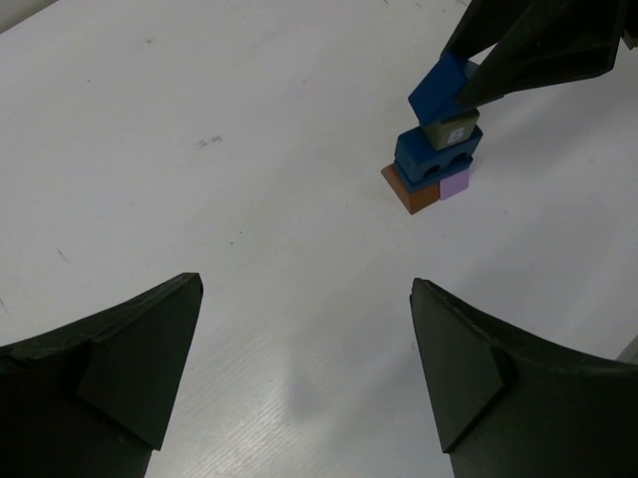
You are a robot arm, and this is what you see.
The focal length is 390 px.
- How far is the spot at (477, 162) from me, looking through this camera (centimeters)? Answer in a sentence.
- The range from the camera to the spot at (477, 162) is 36.5 cm.
- What is the true 3D distance from the spot at (477, 162) to the spot at (372, 74) (centimeters)? Answer in a sentence.
- The real-world distance between the spot at (477, 162) and the spot at (372, 74) is approximately 14.5 cm.
- Which has the lower depth value, the spot at (81, 94) or the spot at (516, 295)? Answer in a sentence.
- The nearer to the camera, of the spot at (81, 94) and the spot at (516, 295), is the spot at (516, 295).
- Between the spot at (295, 368) and the spot at (160, 54), which is nearer the lens? Answer in a sentence.
- Of the spot at (160, 54) and the spot at (295, 368), nearest the camera position is the spot at (295, 368).
